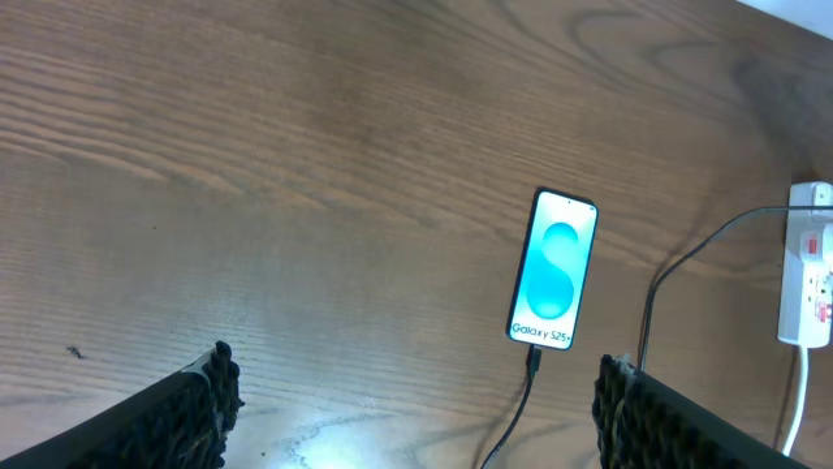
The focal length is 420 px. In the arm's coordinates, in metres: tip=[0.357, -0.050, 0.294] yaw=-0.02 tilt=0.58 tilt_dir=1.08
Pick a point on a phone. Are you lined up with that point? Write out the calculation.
Phone: pixel (542, 321)
Where the gripper would land: (322, 289)
Offset right in the picture ≈ 0.222 m
Offset up in the picture ≈ -0.034 m
Picture right, in the arm's axes = (cos(yaw), sin(yaw)) = (cos(-0.02), sin(-0.02)) = (1.000, -0.020)
Picture up, in the arm's axes = (-sin(yaw), cos(yaw)) = (0.020, 1.000)
Move = offset right · picture right + offset up · picture up = 0.222 · (1.000, -0.020) + (-0.034) · (0.020, 1.000) = (0.221, -0.038) m
New position = tip + move = (0.357, -0.050) + (0.221, -0.038) = (0.578, -0.088) m
Distance to move = √(0.221² + (-0.038)²) = 0.224 m
Lined up (within 0.02 m)? 0.224 ≥ 0.02, so no
